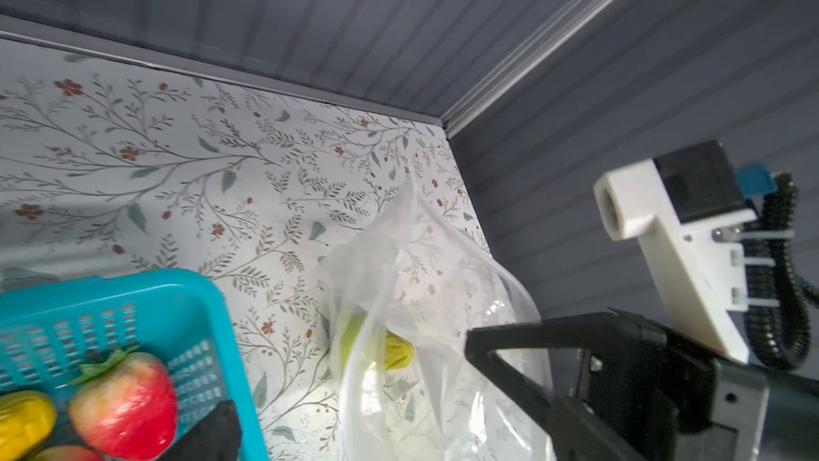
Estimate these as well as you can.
Are the gripper fingertips closer than 42cm to the basket at (18, 337)? Answer: yes
fingertips to the strawberry at (126, 404), forward component along the gripper's pointing direction only? In cm, please. Answer: That'd be 8.9cm.
what's the side-to-side gap from the fingers to the strawberry at (126, 404)
In cm, please. Answer: 18.5cm left to line up with the strawberry at (126, 404).
